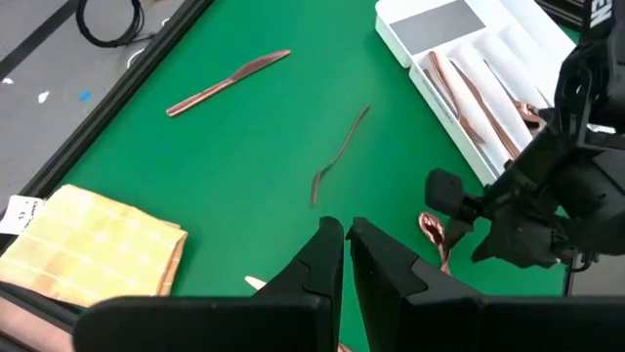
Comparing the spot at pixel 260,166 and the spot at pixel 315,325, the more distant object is the spot at pixel 260,166.
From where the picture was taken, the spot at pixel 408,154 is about 51 centimetres away.
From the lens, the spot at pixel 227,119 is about 50 centimetres away.
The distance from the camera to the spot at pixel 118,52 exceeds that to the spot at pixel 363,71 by 91 centimetres.
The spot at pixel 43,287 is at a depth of 37 centimetres.
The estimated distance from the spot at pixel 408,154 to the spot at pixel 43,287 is 52 centimetres.
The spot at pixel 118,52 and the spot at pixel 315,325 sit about 181 centimetres from each other.
